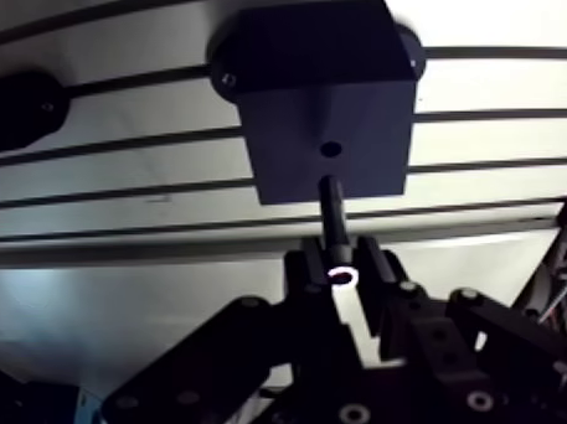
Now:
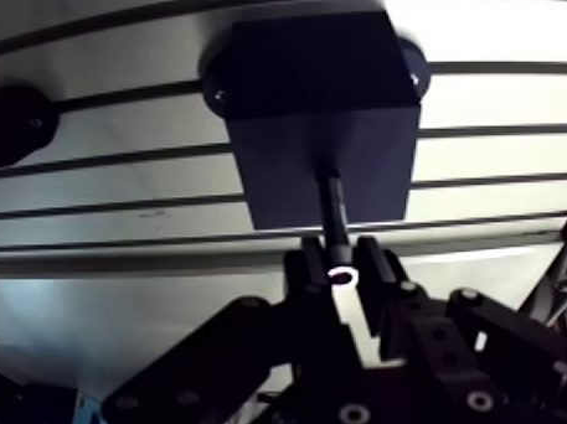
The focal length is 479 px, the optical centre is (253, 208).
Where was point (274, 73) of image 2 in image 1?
[280, 53]
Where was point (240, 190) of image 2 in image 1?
[249, 174]
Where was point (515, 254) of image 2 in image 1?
[513, 240]
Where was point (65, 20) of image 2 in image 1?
[79, 7]
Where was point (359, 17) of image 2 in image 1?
[358, 4]
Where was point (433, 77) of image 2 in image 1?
[429, 62]
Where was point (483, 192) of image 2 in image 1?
[479, 177]
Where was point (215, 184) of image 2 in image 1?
[220, 169]
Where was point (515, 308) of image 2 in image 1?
[514, 298]
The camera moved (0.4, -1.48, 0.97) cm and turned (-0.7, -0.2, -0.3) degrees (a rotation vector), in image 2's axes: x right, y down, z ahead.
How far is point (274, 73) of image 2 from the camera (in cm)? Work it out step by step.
Match in image 1: (280, 53)
Lens distortion: too large to triangulate
Depth ≈ 18.9 cm
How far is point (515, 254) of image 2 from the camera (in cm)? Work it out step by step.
Match in image 1: (513, 240)
Lens distortion: too large to triangulate
Depth ≈ 36.1 cm
